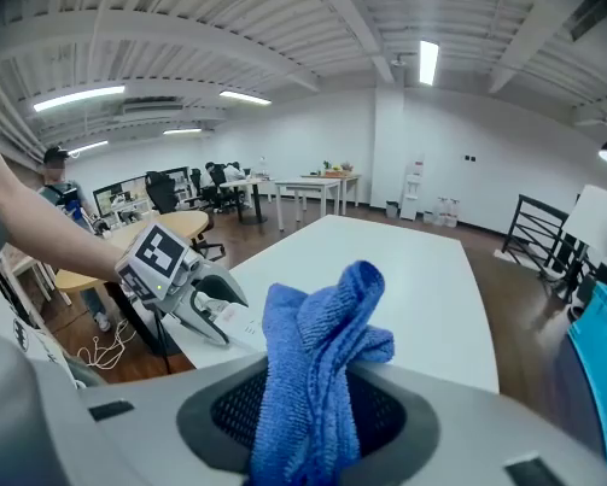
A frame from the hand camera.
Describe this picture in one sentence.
A wide-angle view from a gripper shows a bunched blue cloth in front of a white table, with a hand-held device with black-and-white markers to the left and an office-like room behind.
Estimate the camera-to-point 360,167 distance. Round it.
13 feet
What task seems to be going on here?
Handling a cloth at a table
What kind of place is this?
It is a large indoor workspace with white walls, tables and office chairs.
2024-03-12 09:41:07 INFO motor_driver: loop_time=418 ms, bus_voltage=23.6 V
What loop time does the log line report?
418 ms
